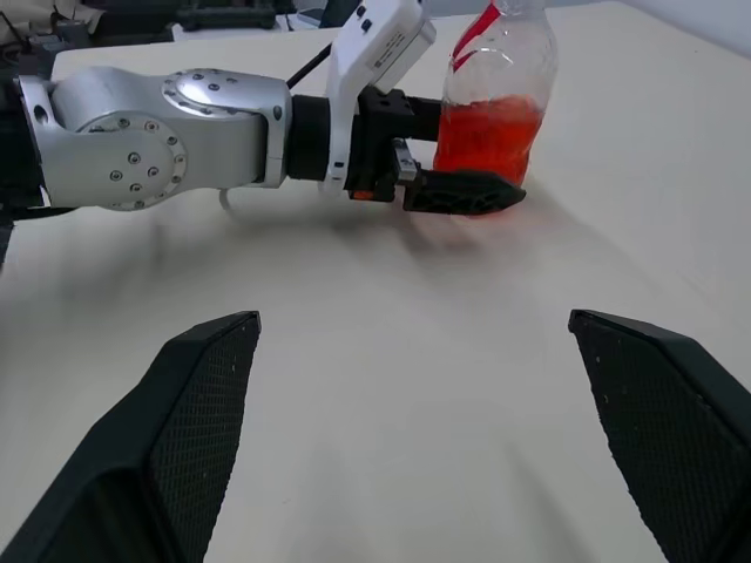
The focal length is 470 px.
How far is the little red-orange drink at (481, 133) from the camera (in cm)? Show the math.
Real span ≈ 5.8 cm
Opposite edges: (440, 125), (531, 143)
Apparent span = √((531 - 440)² + (143 - 125)²) = 93 px
Depth = focal length × real span / apparent span = 470 × 5.8 / 93 = 29.3 cm
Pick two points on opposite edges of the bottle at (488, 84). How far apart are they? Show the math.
Real span ≈ 6.3 cm
Opposite edges: (446, 76), (549, 96)
Apparent span = √((549 - 446)² + (96 - 76)²) = 105 px
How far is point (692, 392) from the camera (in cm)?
6.6
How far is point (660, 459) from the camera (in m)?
0.072
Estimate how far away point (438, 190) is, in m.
0.261
